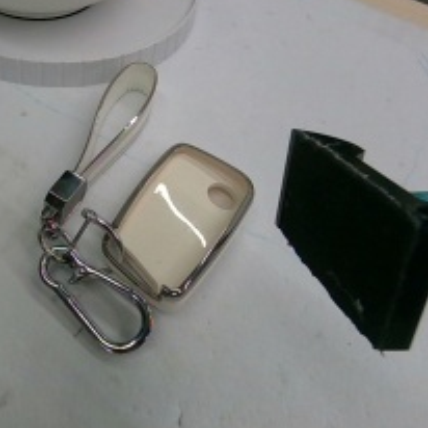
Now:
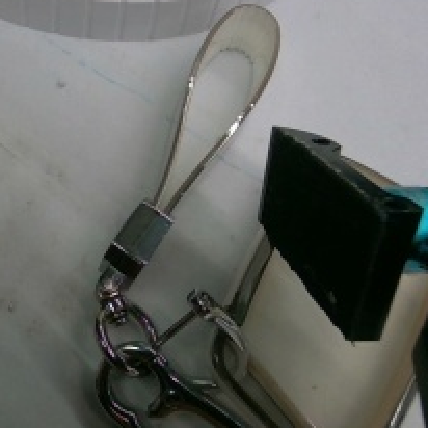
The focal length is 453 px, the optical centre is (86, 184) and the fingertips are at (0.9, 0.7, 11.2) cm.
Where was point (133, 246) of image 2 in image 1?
[61, 192]
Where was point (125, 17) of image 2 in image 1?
[64, 72]
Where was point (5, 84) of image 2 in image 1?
out of view
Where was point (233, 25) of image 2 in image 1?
[131, 75]
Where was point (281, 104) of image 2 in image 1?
[163, 122]
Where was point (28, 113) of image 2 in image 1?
[3, 131]
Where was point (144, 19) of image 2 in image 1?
[76, 73]
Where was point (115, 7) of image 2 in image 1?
[57, 66]
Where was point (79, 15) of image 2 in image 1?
[35, 72]
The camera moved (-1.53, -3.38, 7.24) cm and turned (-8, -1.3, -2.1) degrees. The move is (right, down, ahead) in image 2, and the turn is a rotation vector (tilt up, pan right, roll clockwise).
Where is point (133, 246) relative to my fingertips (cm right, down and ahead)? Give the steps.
In image 1: (61, 192)
Lens distortion: small
Without the rotation = (61, 192) rotated by (8, 1.3, 2.1) degrees = (72, 128)
Disparity in y = 128 − 246 = -118 px
Pixels from centre = 128 − 184 = -56 px
Depth = (focal length × move down − pixels from centre × move ahead) / disparity = (453 × (-3.38) − (-56) × 7.24) / (-118) = (-1531.14 − (-405.44)) / (-118) = -1125.7 / (-118) = 9.5 cm
Right of the camera = (x − centre x) × depth / focal length = (133 − 86) × 9.5 / 453 = 1.0 cm
Down from the camera = (y − centre y) × depth / focal length = (246 − 184) × 9.5 / 453 = 1.3 cm
From the fingertips = (right, down, depth) − fingertips = (1.0, 1.3, 9.5) − (0.9, 0.7, 11.2) = (0.1, 0.6, -1.7) cm
Between the fingers? yes
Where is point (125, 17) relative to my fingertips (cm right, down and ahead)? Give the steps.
In image 1: (64, 72)
Lens distortion: small
Without the rotation = (64, 72) rotated by (8, 1.3, 2.1) degrees = (79, 2)
Disparity in x = 79 − 125 = -46 px
Pixels from centre = 79 − 86 = -7 px
Depth = (focal length × move right − pixels from centre × move ahead) / disparity = (453 × (-1.53) − (-7) × 7.24) / (-46) = (-693.09 − (-50.68)) / (-46) = -642.41 / (-46) = 14.0 cm
Right of the camera = (x − centre x) × depth / focal length = (125 − 86) × 14.0 / 453 = 1.2 cm
Down from the camera = (y − centre y) × depth / focal length = (17 − 184) × 14.0 / 453 = -5.2 cm
From the fingertips = (right, down, depth) − fingertips = (1.2, -5.2, 14.0) − (0.9, 0.7, 11.2) = (0.3, -5.9, 2.8) cm
Between the fingers? no
